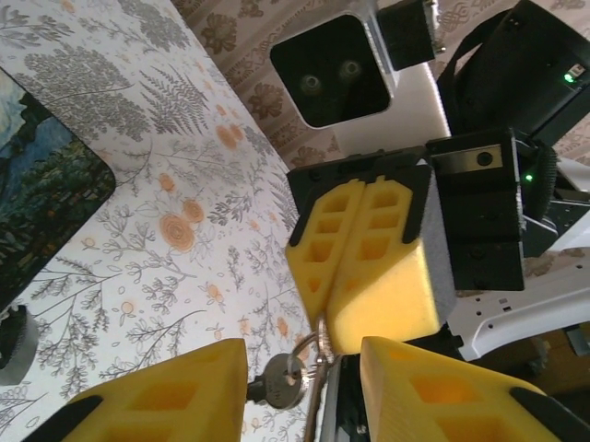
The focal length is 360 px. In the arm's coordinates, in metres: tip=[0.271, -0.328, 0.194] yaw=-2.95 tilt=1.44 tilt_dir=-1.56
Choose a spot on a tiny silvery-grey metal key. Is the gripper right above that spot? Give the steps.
Tiny silvery-grey metal key: at (277, 389)
Spot straight below the gripper: below the image
Offset right in the image ≈ 0.013 m
Offset up in the image ≈ 0.002 m
Image right, in the arm's axes = (cos(yaw), sin(yaw)) = (cos(-2.95), sin(-2.95)) = (-0.982, -0.190)
Image up, in the arm's axes = (-sin(yaw), cos(yaw)) = (0.190, -0.982)
Move = offset right * image right + offset up * image up = 0.013 * (-0.982, -0.190) + 0.002 * (0.190, -0.982) = (-0.012, -0.004) m
New position = tip + move = (0.271, -0.328) + (-0.012, -0.004) = (0.259, -0.332) m
Distance to move = sqrt((-0.012)^2 + (-0.004)^2) = 0.013 m
Lined up (within 0.02 m)? 0.013 < 0.02, so yes
